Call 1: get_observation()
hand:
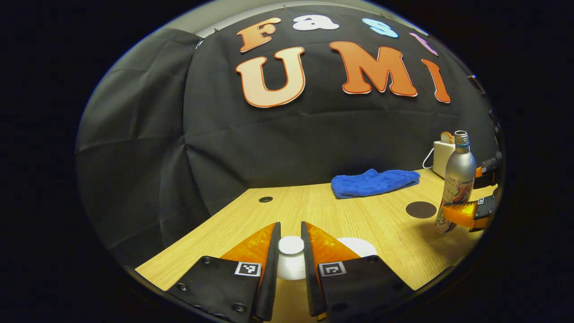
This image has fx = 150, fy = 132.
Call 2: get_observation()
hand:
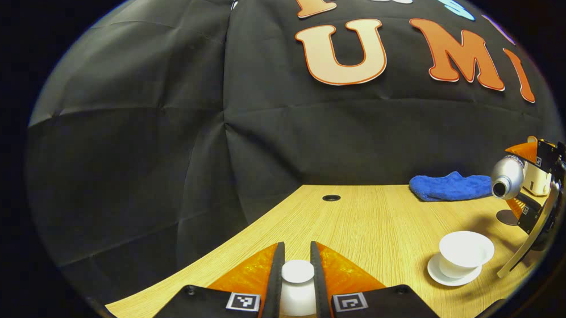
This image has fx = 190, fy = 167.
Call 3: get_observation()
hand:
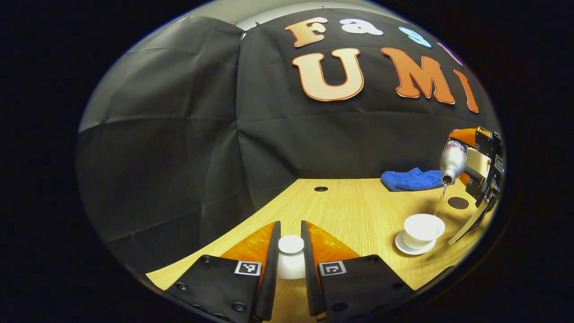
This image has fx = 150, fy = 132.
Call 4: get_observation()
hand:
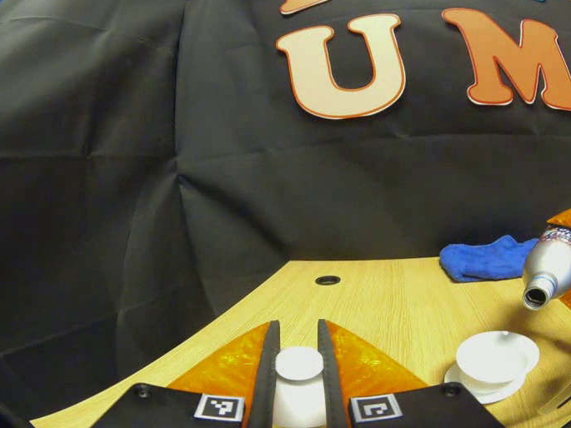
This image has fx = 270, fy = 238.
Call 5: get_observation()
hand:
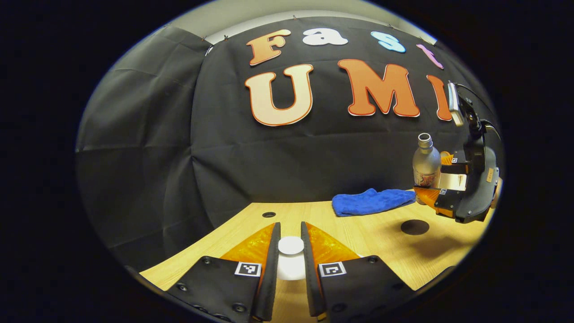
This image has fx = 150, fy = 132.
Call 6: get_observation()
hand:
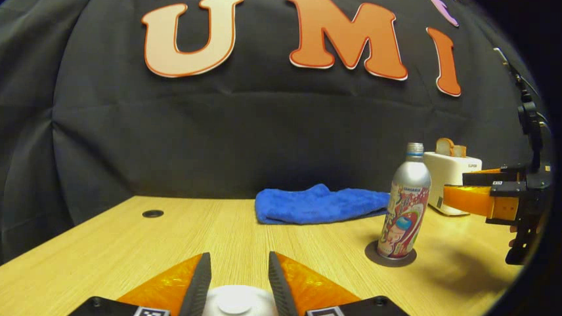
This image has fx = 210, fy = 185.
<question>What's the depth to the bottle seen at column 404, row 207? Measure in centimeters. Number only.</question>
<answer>24.9</answer>
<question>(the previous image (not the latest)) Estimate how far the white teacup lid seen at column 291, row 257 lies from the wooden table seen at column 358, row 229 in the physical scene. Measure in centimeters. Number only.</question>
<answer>35.4</answer>
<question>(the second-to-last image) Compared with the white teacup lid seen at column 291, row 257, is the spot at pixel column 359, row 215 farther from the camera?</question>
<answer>Yes</answer>
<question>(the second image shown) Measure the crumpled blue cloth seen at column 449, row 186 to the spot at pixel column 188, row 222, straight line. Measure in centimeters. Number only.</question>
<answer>81.9</answer>
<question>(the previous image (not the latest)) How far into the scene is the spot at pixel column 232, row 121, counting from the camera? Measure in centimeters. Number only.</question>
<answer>62.4</answer>
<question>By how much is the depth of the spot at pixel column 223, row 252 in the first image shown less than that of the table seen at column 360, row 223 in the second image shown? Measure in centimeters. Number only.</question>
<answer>11.9</answer>
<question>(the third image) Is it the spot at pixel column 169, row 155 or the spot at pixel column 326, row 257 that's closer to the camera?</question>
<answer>spot at pixel column 326, row 257</answer>
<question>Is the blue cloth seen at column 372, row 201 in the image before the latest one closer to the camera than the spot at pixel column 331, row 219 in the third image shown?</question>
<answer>No</answer>
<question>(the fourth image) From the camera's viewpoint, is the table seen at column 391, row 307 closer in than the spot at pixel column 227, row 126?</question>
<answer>Yes</answer>
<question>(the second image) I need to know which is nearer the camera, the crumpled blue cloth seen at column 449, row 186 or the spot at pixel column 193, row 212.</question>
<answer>crumpled blue cloth seen at column 449, row 186</answer>
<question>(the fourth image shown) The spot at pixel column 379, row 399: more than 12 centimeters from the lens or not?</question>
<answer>No</answer>
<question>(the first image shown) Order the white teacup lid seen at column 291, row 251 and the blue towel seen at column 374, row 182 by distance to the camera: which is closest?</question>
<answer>white teacup lid</answer>
